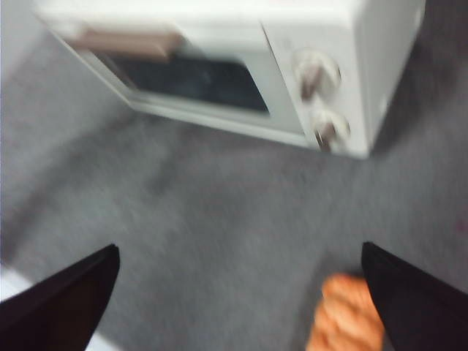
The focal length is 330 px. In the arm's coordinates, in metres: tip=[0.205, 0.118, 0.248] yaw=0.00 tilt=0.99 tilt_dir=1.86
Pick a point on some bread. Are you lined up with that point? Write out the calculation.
Bread: pixel (348, 317)
Going straight down, the gripper lands at: (332, 324)
Error right in the image ≈ 0.013 m
Error up in the image ≈ 0.004 m
Image right, in the arm's axes = (cos(yaw), sin(yaw)) = (cos(0.00), sin(0.00)) = (1.000, 0.000)
Image up, in the arm's axes = (-sin(yaw), cos(yaw)) = (0.000, 1.000)
Move = error right × image right + error up × image up = 0.013 × (1.000, 0.000) + 0.004 × (0.000, 1.000) = (0.013, 0.004) m
Goal = tip + move = (0.205, 0.118) + (0.013, 0.004) = (0.218, 0.122) m
Length of the move = √(0.013² + 0.004²) = 0.014 m
Lined up (within 0.02 m)? 0.014 < 0.02, so yes
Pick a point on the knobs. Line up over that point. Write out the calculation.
Knobs: pixel (319, 73)
Going straight down, the gripper lands at: (332, 324)
Error right in the image ≈ 0.033 m (measured parallel to the ground, though from here the point appears left of the landing spot)
Error up in the image ≈ 0.151 m
Image right, in the arm's axes = (cos(yaw), sin(yaw)) = (cos(0.00), sin(0.00)) = (1.000, 0.000)
Image up, in the arm's axes = (-sin(yaw), cos(yaw)) = (0.000, 1.000)
Move = error right × image right + error up × image up = 0.033 × (1.000, 0.000) + 0.151 × (0.000, 1.000) = (0.033, 0.151) m
Goal = tip + move = (0.205, 0.118) + (0.033, 0.151) = (0.238, 0.269) m
Length of the move = √(0.033² + 0.151²) = 0.155 m
Lined up before the move (within 0.02 m)? 0.155 ≥ 0.02, so no
